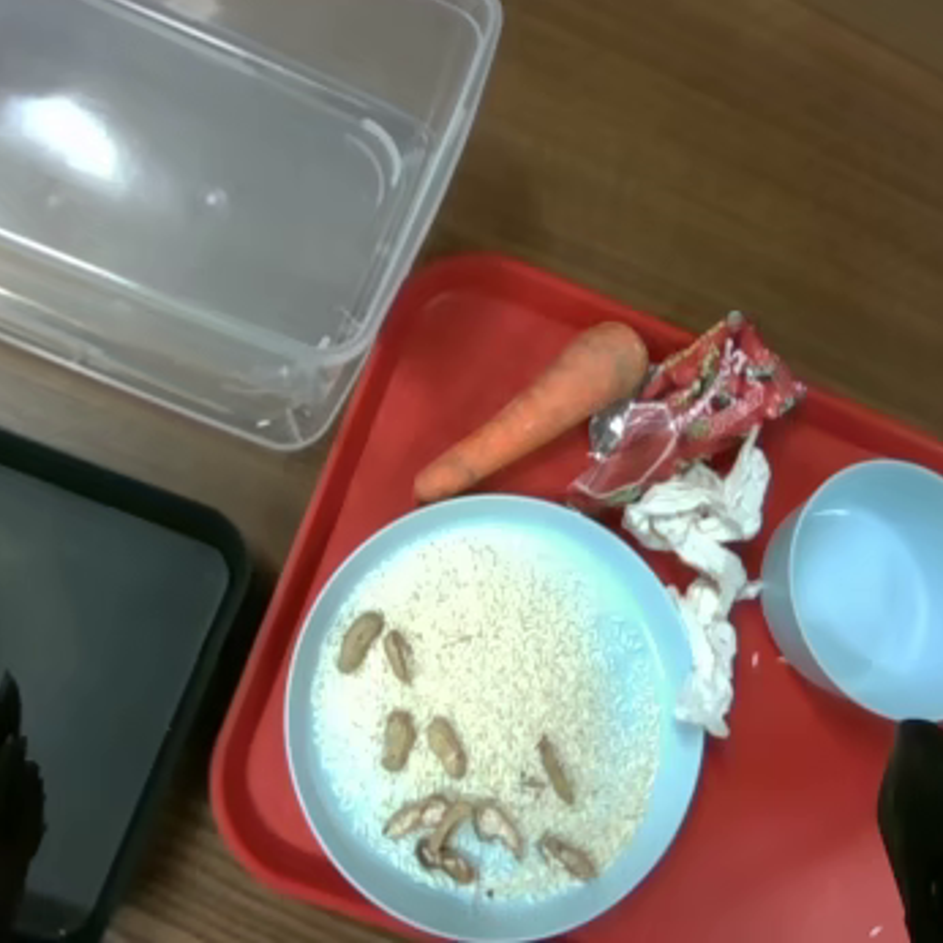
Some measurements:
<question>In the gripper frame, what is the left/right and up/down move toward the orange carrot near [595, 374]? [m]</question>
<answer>Aligning the claw with the orange carrot near [595, 374] in the gripper's frame takes 0.063 metres right and 0.076 metres down.</answer>
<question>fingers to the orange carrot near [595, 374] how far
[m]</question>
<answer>My estimate: 0.331 metres.</answer>
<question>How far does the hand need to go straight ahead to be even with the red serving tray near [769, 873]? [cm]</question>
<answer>Around 20.8 centimetres to go.</answer>
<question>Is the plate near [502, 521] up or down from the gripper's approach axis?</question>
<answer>In gripper coordinates, the vertical direction toward the plate near [502, 521] is down.</answer>
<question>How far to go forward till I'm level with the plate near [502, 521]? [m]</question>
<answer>Approx. 0.279 metres.</answer>
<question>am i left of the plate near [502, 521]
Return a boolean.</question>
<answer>True</answer>
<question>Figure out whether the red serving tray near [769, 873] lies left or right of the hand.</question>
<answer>The answer is right.</answer>
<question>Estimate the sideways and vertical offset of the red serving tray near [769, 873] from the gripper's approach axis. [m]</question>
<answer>It's 0.143 metres right and 0.279 metres down in the gripper's frame.</answer>
